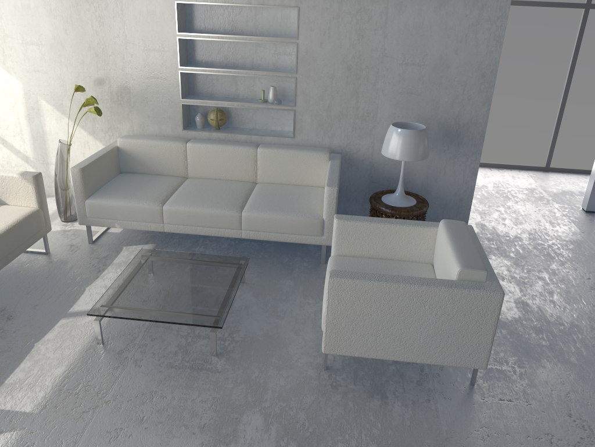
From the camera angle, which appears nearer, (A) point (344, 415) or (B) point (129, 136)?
(A) point (344, 415)

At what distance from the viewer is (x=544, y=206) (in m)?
4.91

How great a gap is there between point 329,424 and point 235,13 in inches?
124

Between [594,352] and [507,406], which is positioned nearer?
[507,406]

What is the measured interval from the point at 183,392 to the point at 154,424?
22 cm

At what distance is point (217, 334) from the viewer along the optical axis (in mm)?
2913

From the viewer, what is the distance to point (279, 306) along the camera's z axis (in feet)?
10.5

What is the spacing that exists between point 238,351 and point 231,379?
0.72 ft

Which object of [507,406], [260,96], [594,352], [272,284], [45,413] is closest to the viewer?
[45,413]

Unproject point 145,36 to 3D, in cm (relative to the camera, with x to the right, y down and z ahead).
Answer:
(-118, -145, 399)

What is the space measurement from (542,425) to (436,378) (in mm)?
517

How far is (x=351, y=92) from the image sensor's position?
13.1ft

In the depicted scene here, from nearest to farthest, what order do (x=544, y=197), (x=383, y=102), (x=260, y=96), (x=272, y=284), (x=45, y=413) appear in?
(x=45, y=413)
(x=272, y=284)
(x=383, y=102)
(x=260, y=96)
(x=544, y=197)

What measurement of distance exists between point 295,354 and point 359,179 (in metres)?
1.91

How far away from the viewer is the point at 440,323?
2.41 metres

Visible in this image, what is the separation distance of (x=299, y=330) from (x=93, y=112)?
2263 millimetres

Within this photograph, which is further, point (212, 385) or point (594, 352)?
point (594, 352)

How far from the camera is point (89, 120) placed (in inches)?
170

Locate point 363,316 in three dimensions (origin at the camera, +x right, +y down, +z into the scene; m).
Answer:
(0.31, 0.44, 2.44)

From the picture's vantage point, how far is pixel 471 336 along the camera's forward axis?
7.93 ft

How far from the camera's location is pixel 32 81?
423 centimetres

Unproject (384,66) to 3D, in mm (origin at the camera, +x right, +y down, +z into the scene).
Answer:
(661, -1183, 3892)

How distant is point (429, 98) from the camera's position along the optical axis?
395 centimetres
